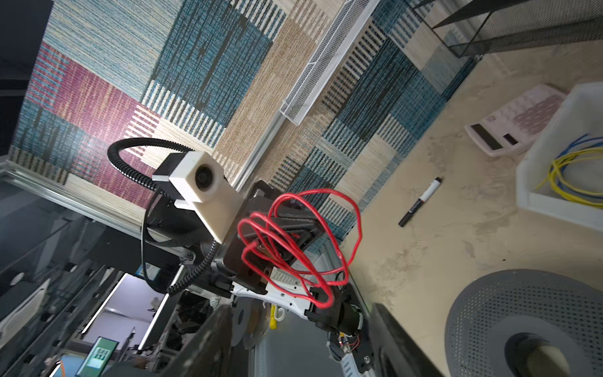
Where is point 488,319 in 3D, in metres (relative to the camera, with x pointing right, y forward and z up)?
(0.257, 0.309, -0.168)

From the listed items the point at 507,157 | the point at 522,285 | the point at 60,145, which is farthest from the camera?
the point at 60,145

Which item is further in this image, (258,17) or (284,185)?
(284,185)

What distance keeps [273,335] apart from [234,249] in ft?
2.644

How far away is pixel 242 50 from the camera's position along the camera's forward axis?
604 millimetres

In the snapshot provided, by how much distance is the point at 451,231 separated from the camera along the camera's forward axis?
47.9 cm

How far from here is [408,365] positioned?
0.197ft

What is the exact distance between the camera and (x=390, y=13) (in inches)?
24.84

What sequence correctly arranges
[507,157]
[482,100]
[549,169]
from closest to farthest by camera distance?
[549,169], [507,157], [482,100]

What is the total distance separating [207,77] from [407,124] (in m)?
0.626

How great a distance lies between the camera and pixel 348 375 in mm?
80

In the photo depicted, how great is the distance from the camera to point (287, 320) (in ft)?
2.692

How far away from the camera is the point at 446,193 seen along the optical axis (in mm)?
531

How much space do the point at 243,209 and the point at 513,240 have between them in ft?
1.477

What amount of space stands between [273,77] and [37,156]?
2.209ft

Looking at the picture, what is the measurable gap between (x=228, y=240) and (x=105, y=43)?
0.646 m

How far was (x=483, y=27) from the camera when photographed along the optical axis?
59.1 cm

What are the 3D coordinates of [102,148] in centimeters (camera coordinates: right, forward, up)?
(-55.6, 62.8, 10.4)

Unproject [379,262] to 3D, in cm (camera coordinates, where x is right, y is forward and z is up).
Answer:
(20.7, 60.3, -18.6)

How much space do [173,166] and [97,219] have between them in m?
0.709

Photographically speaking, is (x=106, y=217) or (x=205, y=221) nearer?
(x=205, y=221)

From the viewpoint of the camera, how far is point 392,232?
61.6cm

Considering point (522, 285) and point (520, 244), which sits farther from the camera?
point (520, 244)
